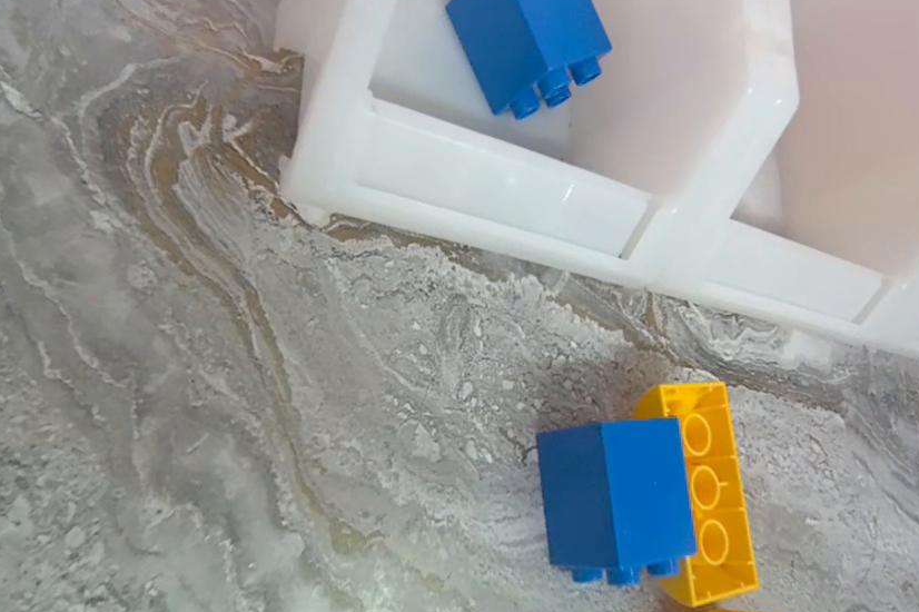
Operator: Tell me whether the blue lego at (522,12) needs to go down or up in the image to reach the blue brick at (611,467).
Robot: down
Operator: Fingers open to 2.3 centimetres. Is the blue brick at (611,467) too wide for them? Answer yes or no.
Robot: yes
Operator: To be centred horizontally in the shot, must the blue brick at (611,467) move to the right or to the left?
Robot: left
